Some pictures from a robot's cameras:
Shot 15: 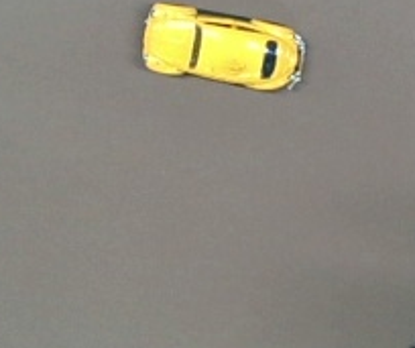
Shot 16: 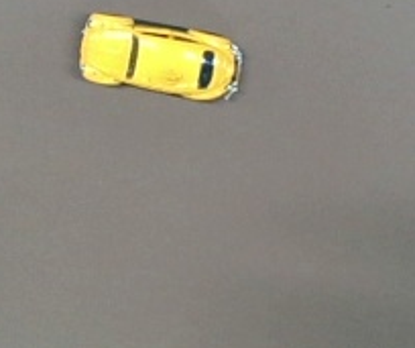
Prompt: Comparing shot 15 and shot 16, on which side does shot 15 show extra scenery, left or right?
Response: left

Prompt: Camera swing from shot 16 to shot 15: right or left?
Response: left

